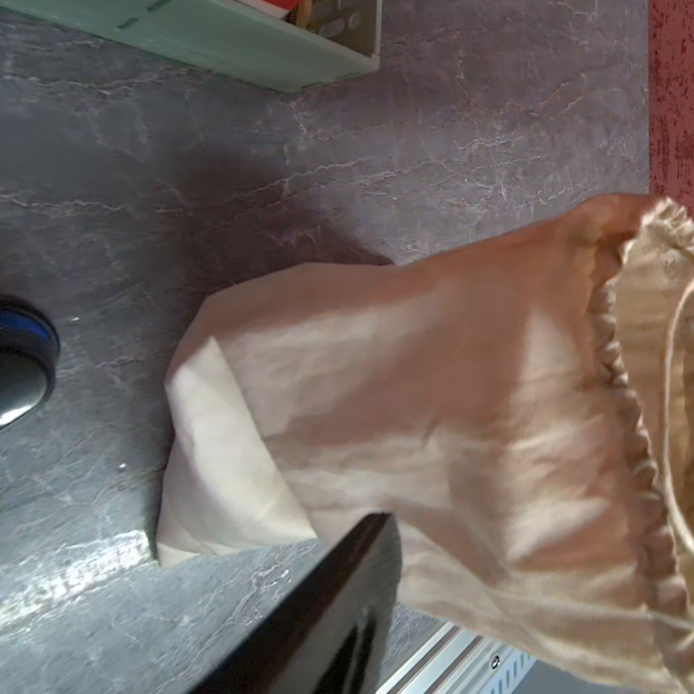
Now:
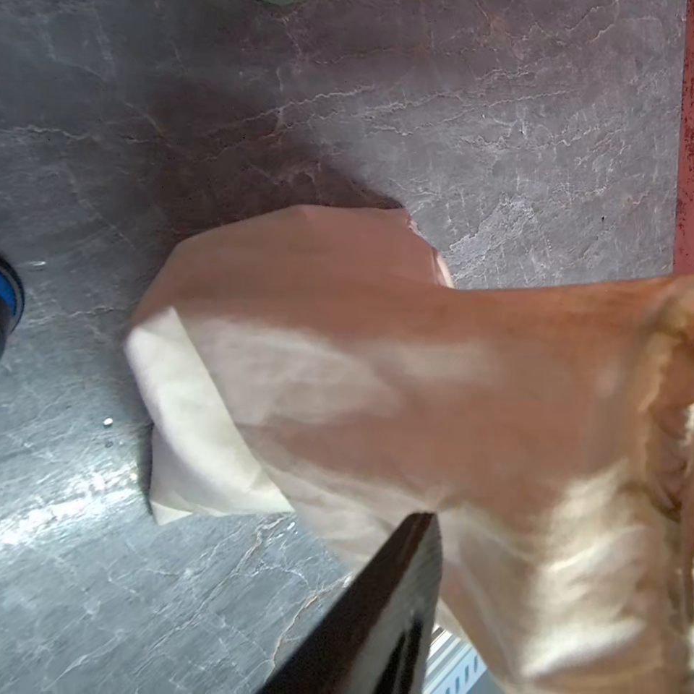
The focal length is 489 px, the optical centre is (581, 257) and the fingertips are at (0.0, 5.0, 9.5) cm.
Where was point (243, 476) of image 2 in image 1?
[260, 502]
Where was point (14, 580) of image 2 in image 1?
[26, 621]
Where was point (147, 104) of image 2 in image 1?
[174, 179]
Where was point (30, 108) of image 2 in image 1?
[77, 186]
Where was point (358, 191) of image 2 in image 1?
[353, 250]
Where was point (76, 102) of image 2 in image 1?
[115, 179]
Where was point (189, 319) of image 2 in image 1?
[225, 341]
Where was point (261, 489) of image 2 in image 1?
[274, 517]
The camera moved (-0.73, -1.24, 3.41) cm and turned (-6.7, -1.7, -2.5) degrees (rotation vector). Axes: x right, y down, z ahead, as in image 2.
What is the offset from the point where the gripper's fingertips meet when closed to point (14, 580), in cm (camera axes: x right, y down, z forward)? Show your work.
In image 1: (26, 621)
Lens distortion: small
With the camera's turn undone = (26, 621) rotated by (6.7, 1.7, 2.5) degrees = (82, 509)
Disparity in y = 509 - 580 = -71 px
Pixels from centre = 509 - 257 = 252 px
Depth = (focal length × move down - pixels from centre × move ahead) / disparity = (489 × (-1.24) - 252 × 3.41) / (-71) = (-606.36 - 859.32) / (-71) = -1465.68 / (-71) = 20.6 cm
Right of the camera ≈ -24.0 cm
Down from the camera ≈ 12.8 cm
From the fingertips = (right, down, depth) - fingertips = (-24.0, 12.8, 20.6) - (0.0, 5.0, 9.5) = (-24.0, 7.8, 11.1) cm
Between the fingers? no
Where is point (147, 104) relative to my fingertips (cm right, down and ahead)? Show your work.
In image 1: (174, 179)
Lens distortion: small
With the camera's turn undone = (174, 179) rotated by (6.7, 1.7, 2.5) degrees = (192, 104)
Disparity in x = 192 - 147 = 45 px
Pixels from centre = 192 - 581 = -389 px
Depth = (focal length × move right - pixels from centre × move ahead) / disparity = (489 × (-0.73) - (-389) × 3.41) / 45 = (-356.97 - (-1326.49)) / 45 = 969.52 / 45 = 21.5 cm
Right of the camera ≈ -19.1 cm
Down from the camera ≈ -6.4 cm
From the fingertips = (right, down, depth) - fingertips = (-19.1, -6.4, 21.5) - (0.0, 5.0, 9.5) = (-19.1, -11.4, 12.0) cm
Between the fingers? no
